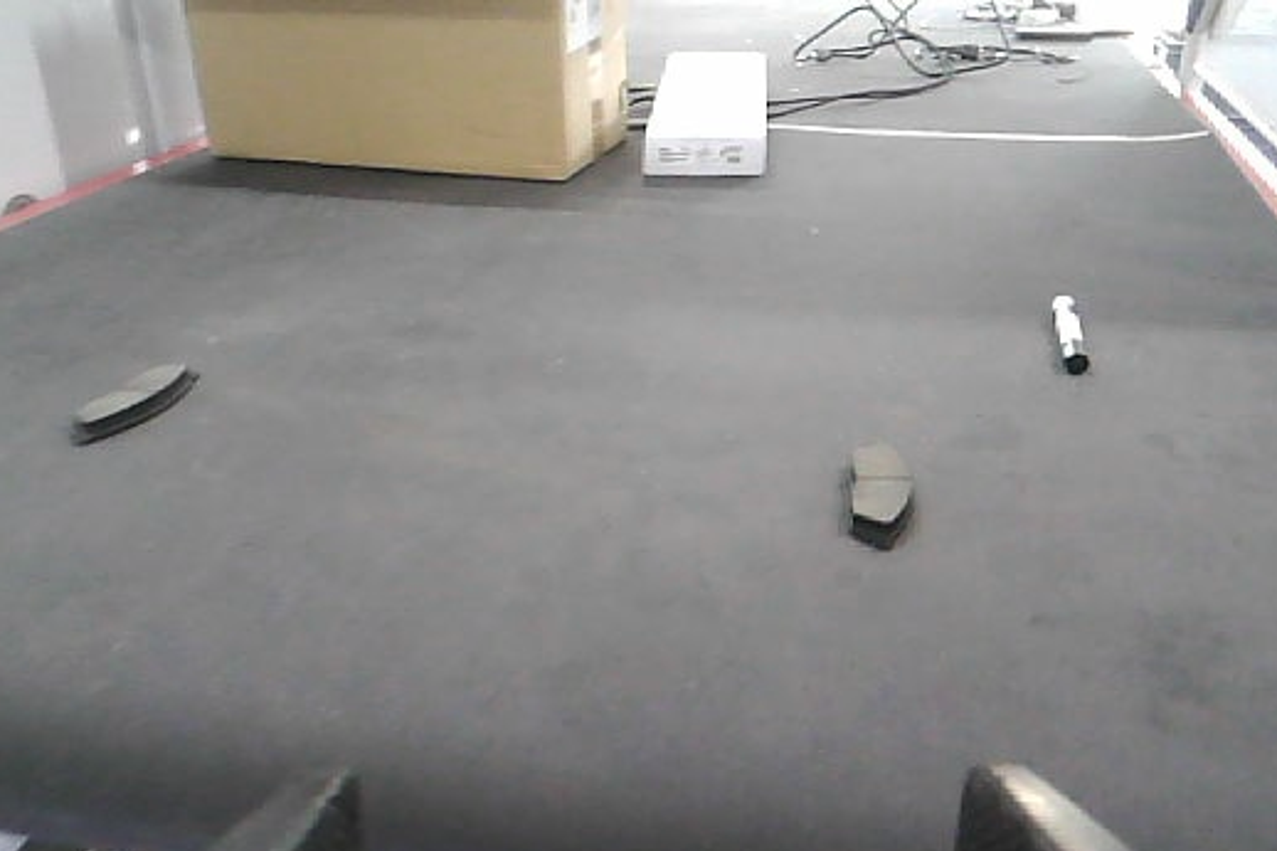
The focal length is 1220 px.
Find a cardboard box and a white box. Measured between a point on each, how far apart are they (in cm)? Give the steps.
Cardboard box: at (400, 75), depth ≈ 136.3 cm
White box: at (706, 112), depth ≈ 148.6 cm
Difference in the image plane ≈ 34.4 cm
Depth difference = 148.6 - 136.3 = 12.3 cm
Straight-line distance = √(difference in the image plane² + depth difference²) = √(34.4² + 12.3²) = 36.5 cm
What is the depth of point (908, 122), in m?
1.68
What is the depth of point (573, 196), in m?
1.34
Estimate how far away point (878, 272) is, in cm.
109.7
